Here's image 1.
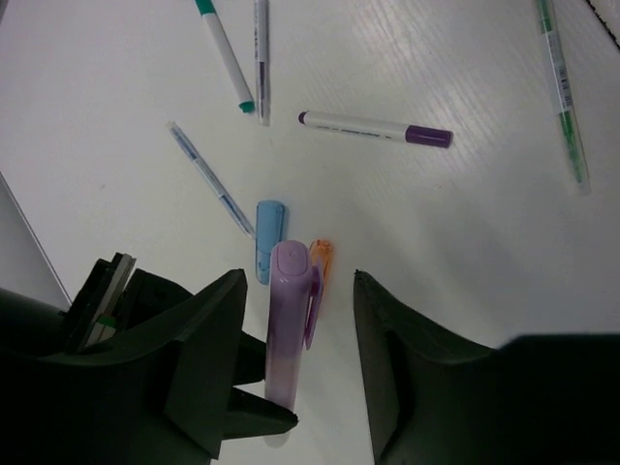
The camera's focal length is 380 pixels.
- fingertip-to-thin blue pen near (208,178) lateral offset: 9.9 cm left.
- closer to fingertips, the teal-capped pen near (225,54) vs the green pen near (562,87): The green pen.
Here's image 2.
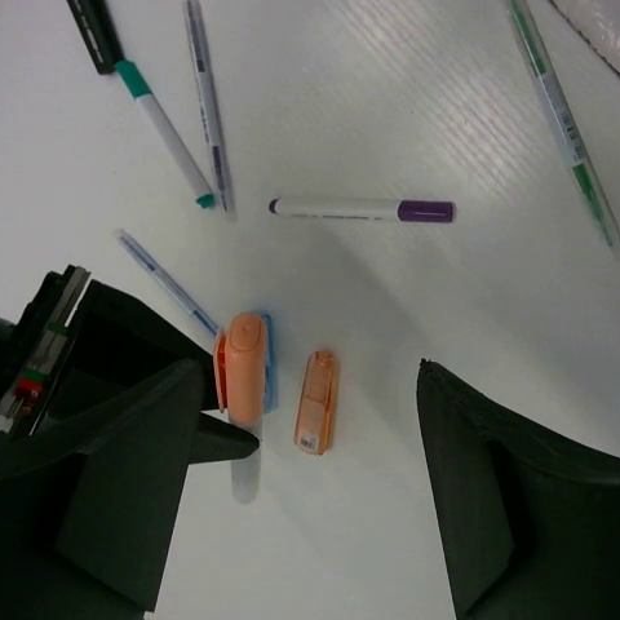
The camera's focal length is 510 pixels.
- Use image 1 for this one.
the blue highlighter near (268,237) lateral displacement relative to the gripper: 3.4 cm left.
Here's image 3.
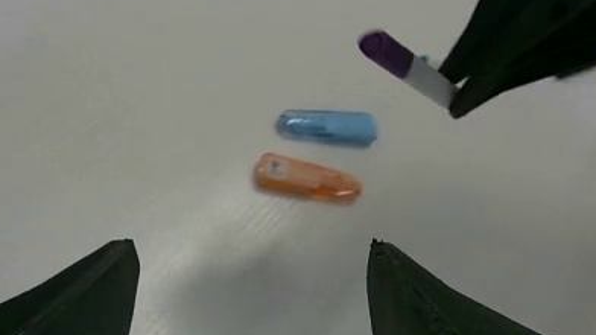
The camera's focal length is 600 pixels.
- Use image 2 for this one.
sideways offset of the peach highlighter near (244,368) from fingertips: 2.3 cm left.
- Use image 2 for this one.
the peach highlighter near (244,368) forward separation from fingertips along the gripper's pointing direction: 2.0 cm.
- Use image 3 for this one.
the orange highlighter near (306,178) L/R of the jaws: Right.
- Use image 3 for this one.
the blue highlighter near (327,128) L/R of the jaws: Right.
